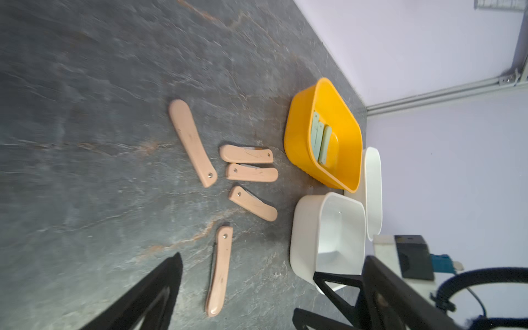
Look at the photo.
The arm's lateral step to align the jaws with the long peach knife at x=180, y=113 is 9.6 centimetres left.
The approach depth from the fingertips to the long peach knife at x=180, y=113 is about 14.6 centimetres.
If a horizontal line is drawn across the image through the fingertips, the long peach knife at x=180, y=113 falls above it.
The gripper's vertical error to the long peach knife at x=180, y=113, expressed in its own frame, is 4.0 centimetres up.
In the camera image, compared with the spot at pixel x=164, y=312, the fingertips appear higher.
